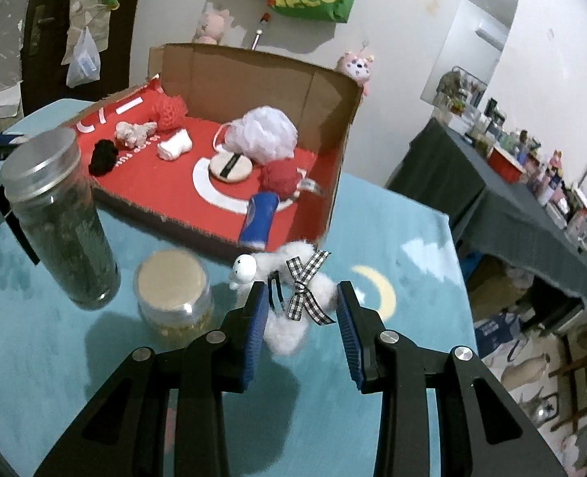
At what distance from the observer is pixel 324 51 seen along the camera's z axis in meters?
0.908

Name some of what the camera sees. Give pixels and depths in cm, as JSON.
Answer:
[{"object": "fluffy white toy", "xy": [290, 291], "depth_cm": 12.8}]

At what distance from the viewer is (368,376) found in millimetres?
65

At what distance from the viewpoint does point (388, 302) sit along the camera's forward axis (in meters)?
0.227

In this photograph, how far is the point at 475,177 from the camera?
1.773 feet

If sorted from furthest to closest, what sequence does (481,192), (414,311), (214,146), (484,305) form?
(484,305) > (481,192) > (214,146) > (414,311)

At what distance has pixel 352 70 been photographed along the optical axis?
86.3 cm

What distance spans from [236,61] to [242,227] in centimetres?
27.0

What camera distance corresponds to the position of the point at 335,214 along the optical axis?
0.302 metres

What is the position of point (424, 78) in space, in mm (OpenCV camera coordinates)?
(594, -720, 861)

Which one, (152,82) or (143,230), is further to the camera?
(152,82)

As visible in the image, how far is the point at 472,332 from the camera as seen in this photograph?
214 millimetres

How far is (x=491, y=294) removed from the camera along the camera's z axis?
0.935 meters

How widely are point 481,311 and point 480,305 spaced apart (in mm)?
42

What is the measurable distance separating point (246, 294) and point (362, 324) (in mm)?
69

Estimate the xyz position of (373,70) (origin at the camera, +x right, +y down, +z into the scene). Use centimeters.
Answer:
(35.9, -75.6, 91.0)

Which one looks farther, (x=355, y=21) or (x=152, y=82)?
(x=355, y=21)

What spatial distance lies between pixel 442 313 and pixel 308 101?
334 mm
